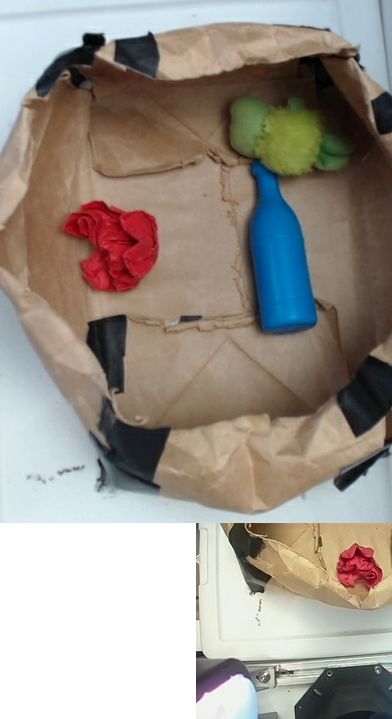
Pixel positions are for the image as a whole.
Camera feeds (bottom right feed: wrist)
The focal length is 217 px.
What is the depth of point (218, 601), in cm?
28.7
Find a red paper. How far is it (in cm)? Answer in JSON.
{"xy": [359, 565], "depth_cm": 25.6}
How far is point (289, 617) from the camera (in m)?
0.28
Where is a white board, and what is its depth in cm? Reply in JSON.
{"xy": [343, 626], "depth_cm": 28.3}
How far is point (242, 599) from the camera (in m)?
0.29
